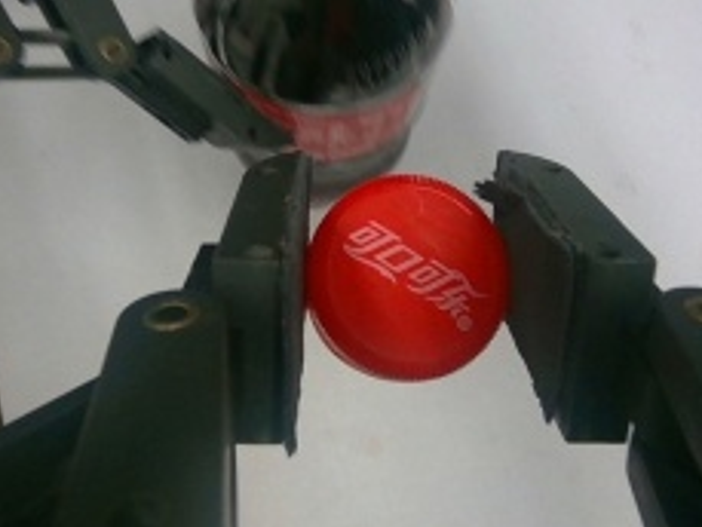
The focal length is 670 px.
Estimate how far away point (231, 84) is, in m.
0.154
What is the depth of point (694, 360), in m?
0.061
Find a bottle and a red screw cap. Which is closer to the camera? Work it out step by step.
Bottle: at (329, 16), depth ≈ 13.2 cm
Red screw cap: at (406, 274), depth ≈ 8.7 cm
Compare the depths: 8.7 < 13.2
Closer: red screw cap
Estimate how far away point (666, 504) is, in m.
0.065
